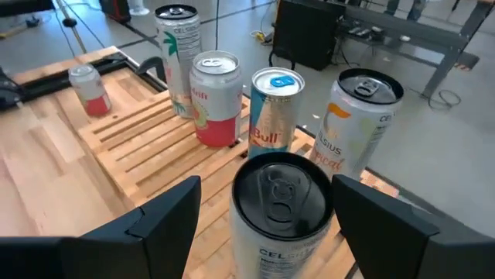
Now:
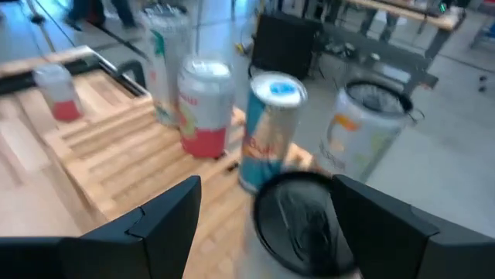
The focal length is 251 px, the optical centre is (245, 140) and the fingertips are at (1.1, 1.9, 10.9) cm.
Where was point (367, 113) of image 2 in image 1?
[358, 102]
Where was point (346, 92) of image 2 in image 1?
[338, 83]
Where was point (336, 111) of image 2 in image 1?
[329, 101]
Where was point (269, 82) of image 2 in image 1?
[269, 76]
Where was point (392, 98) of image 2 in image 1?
[385, 86]
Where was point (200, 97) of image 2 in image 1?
[210, 91]
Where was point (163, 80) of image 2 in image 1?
[177, 76]
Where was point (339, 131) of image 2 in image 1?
[333, 119]
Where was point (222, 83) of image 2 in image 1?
[229, 78]
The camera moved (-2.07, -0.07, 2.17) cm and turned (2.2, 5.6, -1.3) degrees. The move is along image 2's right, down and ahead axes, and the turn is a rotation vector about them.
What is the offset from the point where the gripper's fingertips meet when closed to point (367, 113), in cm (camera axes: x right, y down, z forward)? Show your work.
Same point in image 1: (358, 102)
Lens distortion: small
Without the rotation = (358, 102) rotated by (-2.2, -5.6, 1.3) degrees = (330, 115)
Shift in x = 330 − 367 = -37 px
Pixels from centre = 330 − 245 = 85 px
Depth = (focal length × move right − pixels from centre × move ahead) / shift = (251 × (-2.07) − 85 × 2.17) / (-37) = (-519.57 − 184.45) / (-37) = -704.02 / (-37) = 19.0 cm
Right of the camera = (x − centre x) × depth / focal length = (367 − 245) × 19.0 / 251 = 9.2 cm
Down from the camera = (y − centre y) × depth / focal length = (113 − 140) × 19.0 / 251 = -2.0 cm
From the fingertips = (right, down, depth) − fingertips = (9.2, -2.0, 19.0) − (1.1, 1.9, 10.9) = (8.1, -3.9, 8.1) cm
If I closed now, would that point be between the fingertips? no
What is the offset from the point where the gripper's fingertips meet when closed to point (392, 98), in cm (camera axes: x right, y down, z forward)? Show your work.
Same point in image 1: (385, 86)
Lens distortion: small
Without the rotation = (385, 86) rotated by (-2.2, -5.6, 1.3) degrees = (355, 101)
Shift in x = 355 − 392 = -37 px
Pixels from centre = 355 − 245 = 110 px
Depth = (focal length × move right − pixels from centre × move ahead) / shift = (251 × (-2.07) − 110 × 2.17) / (-37) = (-519.57 − 238.7) / (-37) = -758.27 / (-37) = 20.5 cm
Right of the camera ≈ 12.2 cm
Down from the camera ≈ -3.5 cm
From the fingertips = (right, down, depth) − fingertips = (12.2, -3.5, 20.5) − (1.1, 1.9, 10.9) = (11.1, -5.4, 9.6) cm
If I closed now, would that point be between the fingertips? no
